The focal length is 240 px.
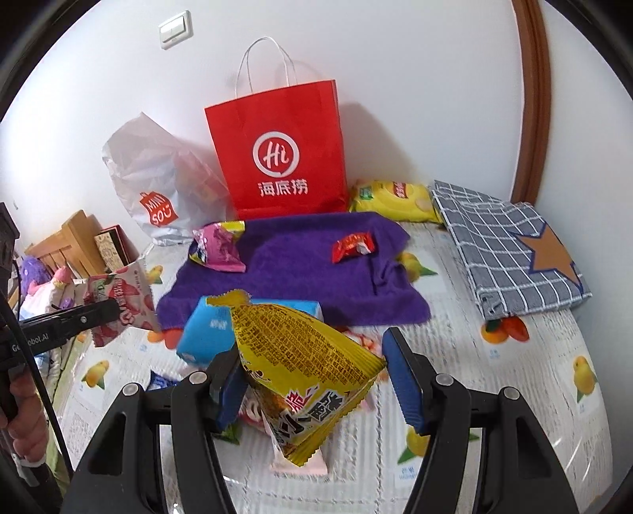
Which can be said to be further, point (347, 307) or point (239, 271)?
point (239, 271)

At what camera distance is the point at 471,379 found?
215mm

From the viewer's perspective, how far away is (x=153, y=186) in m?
0.374

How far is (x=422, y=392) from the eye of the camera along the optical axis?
0.218 ft

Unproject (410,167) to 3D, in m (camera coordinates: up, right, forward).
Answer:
(0.228, 0.199, 0.487)

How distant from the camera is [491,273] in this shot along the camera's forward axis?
0.288 metres

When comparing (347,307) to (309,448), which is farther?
(347,307)

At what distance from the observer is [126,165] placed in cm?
31.8

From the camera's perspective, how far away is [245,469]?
0.172 m

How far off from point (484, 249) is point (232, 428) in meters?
0.429

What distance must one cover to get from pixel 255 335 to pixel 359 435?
7.19 inches

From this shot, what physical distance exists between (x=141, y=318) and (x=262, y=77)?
1.571 feet

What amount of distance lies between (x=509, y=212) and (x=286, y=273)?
48.3cm

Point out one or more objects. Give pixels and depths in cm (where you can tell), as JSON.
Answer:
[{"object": "folded checked cloth", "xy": [510, 245], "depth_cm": 34.2}, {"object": "yellow chip bag", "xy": [392, 199], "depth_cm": 44.5}, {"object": "yellow snack packet", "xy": [305, 364], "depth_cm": 8.7}, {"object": "wooden shelf", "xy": [71, 241]}]

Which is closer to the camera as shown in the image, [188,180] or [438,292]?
[438,292]

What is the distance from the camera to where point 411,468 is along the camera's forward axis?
0.158 m

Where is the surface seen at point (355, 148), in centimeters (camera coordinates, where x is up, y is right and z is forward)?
(25.6, 7.2, 47.4)

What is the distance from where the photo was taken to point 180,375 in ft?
0.847
